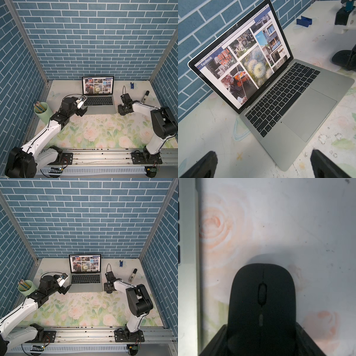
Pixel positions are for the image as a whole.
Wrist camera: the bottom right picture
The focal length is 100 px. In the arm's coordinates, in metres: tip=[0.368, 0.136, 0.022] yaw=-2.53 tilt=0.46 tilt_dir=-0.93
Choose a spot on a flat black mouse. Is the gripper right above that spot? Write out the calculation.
Flat black mouse: at (262, 293)
Where the gripper would land: (257, 322)
Gap right in the image ≈ 0.003 m
Gap up in the image ≈ 0.034 m
Image right, in the arm's axes = (cos(yaw), sin(yaw)) = (cos(-2.53), sin(-2.53)) = (-0.819, -0.574)
Image up, in the arm's axes = (-sin(yaw), cos(yaw)) = (0.574, -0.819)
Move = gap right · image right + gap up · image up = 0.003 · (-0.819, -0.574) + 0.034 · (0.574, -0.819) = (0.017, -0.030) m
Goal = tip + move = (0.368, 0.136) + (0.017, -0.030) = (0.385, 0.106) m
Distance to move = √(0.017² + (-0.030)²) = 0.034 m
Lined up (within 0.02 m)? 0.034 ≥ 0.02, so no
